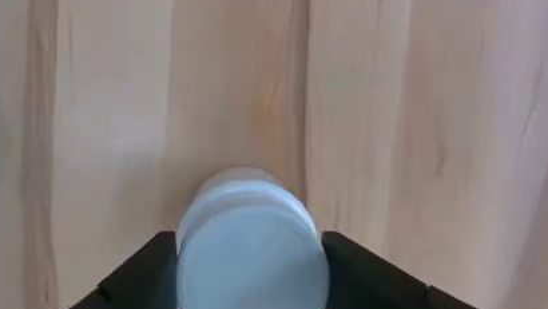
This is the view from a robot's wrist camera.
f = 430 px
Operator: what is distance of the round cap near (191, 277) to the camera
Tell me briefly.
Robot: Somewhere near 9.2 centimetres.
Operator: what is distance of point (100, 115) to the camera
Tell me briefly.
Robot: Somewhere near 16.3 centimetres.
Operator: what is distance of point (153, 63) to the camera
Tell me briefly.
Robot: Somewhere near 16.4 centimetres.
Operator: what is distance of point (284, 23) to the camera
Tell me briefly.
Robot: Somewhere near 16.8 centimetres.
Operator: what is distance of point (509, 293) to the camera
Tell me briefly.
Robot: Somewhere near 17.9 centimetres.
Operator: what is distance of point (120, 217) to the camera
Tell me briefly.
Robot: Somewhere near 16.5 centimetres.
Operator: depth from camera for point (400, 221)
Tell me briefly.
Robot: 17.4 centimetres from the camera.
